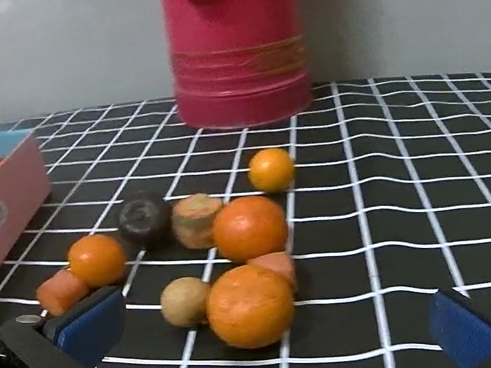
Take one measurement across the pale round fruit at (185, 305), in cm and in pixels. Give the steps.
True span ~ 2.5 cm
Endpoints: (185, 277), (185, 328)
Apparent span = 328 - 277 = 51 px
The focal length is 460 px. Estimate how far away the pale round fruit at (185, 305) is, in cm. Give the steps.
Depth = focal length * true span / apparent span = 460 * 2.5 / 51 = 22.5 cm
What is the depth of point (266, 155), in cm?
32.0
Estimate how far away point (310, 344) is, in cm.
20.2
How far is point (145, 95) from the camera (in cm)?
58.1
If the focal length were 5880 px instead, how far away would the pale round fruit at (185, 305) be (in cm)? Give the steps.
Depth = focal length * true span / apparent span = 5880 * 2.5 / 51 = 288.2 cm
